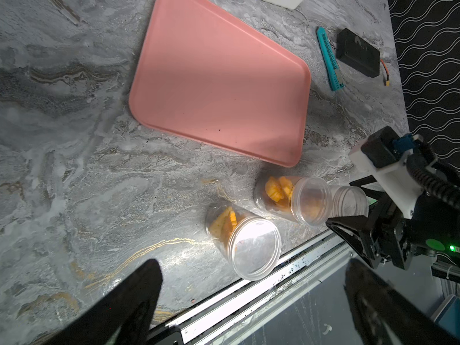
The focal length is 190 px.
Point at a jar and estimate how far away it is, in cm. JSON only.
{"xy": [297, 198], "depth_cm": 26.3}
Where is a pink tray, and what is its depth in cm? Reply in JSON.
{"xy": [220, 86], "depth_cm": 32.7}
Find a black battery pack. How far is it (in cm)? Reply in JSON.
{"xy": [356, 53], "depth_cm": 47.8}
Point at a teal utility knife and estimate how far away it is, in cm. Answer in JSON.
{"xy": [333, 71], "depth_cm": 45.2}
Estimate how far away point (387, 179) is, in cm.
21.6
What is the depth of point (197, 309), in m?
0.29
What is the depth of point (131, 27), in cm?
27.2
